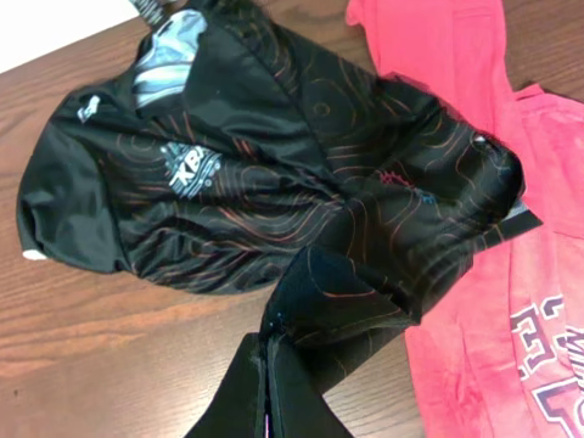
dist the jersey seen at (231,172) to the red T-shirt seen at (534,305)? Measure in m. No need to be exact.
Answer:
0.30 m.
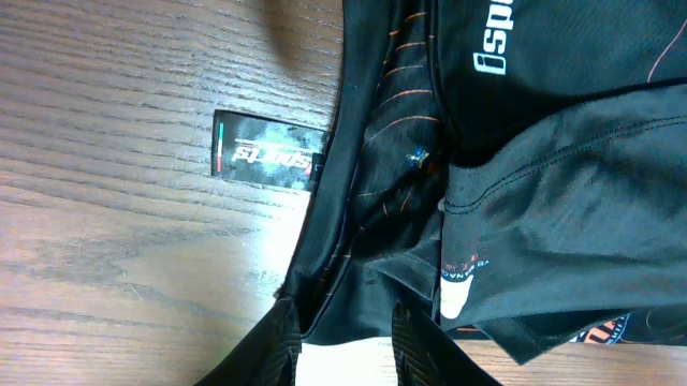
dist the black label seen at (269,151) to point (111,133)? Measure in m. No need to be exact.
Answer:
0.06 m.
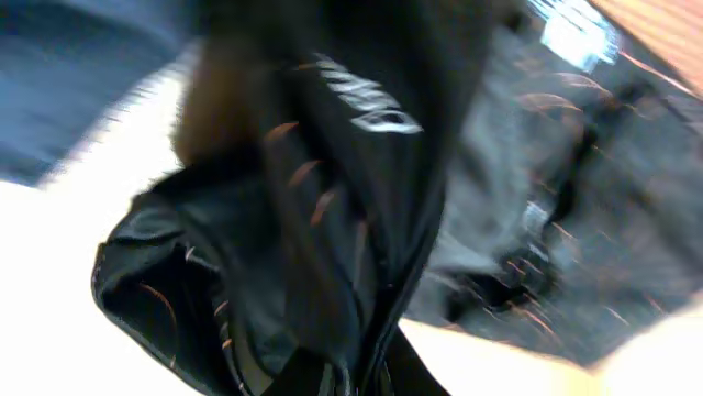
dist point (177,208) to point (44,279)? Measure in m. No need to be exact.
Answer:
0.09 m.
